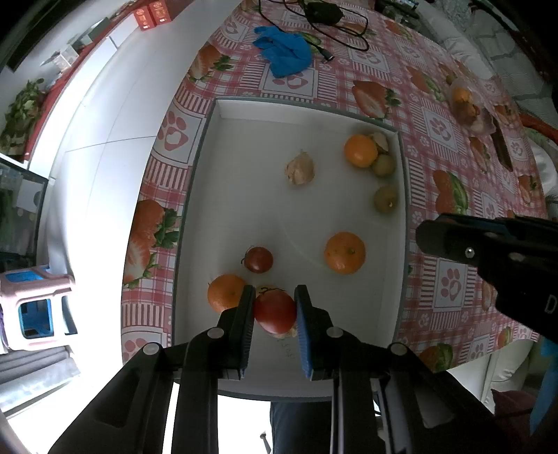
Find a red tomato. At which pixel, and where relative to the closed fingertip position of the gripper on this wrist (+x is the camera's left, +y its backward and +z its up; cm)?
[274,312], offset (-0.1, 2.3, -0.3)

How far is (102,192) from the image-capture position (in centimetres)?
73.7

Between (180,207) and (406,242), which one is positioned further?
(180,207)

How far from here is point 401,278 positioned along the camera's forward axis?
0.18 m

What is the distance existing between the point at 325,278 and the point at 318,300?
0.02 metres

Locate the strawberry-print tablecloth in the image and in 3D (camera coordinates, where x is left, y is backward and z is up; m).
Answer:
(450, 283), at (-0.232, -0.207, -0.059)

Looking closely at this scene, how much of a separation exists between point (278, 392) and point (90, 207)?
107.0 centimetres

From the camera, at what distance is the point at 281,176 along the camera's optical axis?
0.21 meters

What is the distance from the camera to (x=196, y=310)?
0.622 feet

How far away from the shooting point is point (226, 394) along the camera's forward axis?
0.511 ft

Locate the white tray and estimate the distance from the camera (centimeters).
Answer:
[206, 168], 19.8 centimeters

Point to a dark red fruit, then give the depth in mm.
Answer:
(258, 259), 180 mm

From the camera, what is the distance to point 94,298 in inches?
27.24

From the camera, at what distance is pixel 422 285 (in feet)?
0.67

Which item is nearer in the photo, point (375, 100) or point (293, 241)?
point (293, 241)

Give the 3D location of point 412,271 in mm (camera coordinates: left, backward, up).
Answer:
(-157, -205, -38)

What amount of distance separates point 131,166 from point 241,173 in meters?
0.85

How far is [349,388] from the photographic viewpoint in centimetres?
5.0

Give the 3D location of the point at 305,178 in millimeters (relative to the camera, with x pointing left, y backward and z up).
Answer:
(-28, -185, 54)

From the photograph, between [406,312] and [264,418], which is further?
[264,418]

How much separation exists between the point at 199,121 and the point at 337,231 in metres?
0.20
